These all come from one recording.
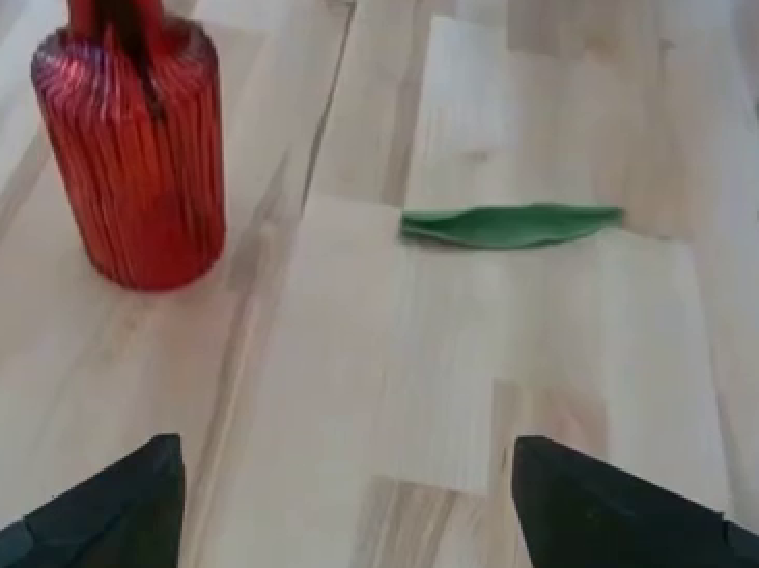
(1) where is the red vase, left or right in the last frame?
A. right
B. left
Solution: B.
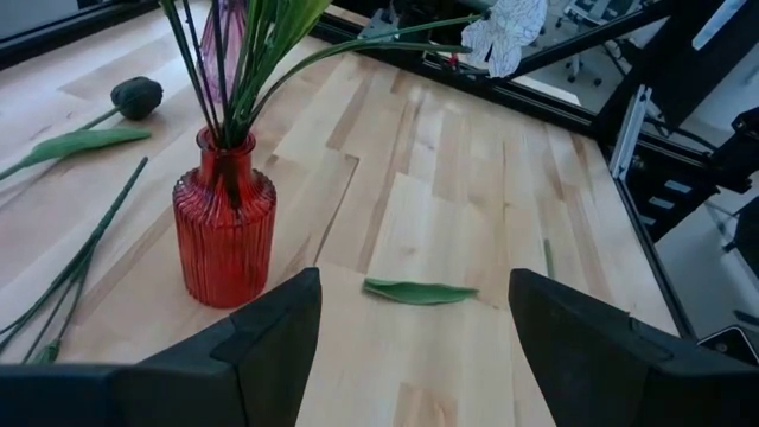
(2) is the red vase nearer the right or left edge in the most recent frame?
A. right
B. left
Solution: B.
